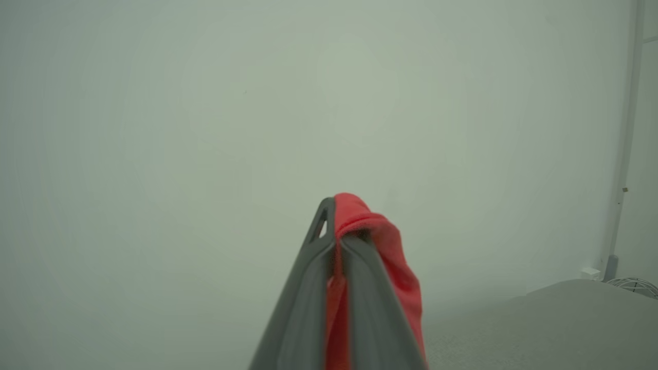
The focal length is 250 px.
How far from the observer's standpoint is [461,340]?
42.7 centimetres

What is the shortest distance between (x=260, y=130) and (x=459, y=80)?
1.622 ft

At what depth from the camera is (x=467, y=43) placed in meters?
0.599

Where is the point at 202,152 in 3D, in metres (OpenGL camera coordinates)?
(-0.274, 0.067, -0.546)

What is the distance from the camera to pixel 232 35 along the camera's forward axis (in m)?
0.500

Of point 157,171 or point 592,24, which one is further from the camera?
point 592,24

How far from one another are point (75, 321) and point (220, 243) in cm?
36.1

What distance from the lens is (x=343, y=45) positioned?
0.554m

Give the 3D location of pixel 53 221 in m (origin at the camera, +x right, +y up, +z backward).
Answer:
(-0.563, -0.078, -0.491)

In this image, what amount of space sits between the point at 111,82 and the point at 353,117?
1.618 feet

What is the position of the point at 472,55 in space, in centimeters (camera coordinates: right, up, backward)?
(34.8, 31.1, -60.9)

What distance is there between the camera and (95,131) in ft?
1.577

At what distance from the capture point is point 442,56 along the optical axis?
23.51 inches

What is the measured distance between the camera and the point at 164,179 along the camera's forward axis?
1.766 ft

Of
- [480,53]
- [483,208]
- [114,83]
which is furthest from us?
[483,208]

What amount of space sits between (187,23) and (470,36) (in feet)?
2.035

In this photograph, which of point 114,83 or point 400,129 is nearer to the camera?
point 114,83

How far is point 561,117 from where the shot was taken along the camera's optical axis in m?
0.705

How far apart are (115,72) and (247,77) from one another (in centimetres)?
24.3

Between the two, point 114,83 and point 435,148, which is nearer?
point 114,83

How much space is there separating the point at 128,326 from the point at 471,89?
101.0cm

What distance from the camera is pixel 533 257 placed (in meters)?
0.781

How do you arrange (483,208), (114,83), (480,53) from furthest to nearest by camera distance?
(483,208), (480,53), (114,83)
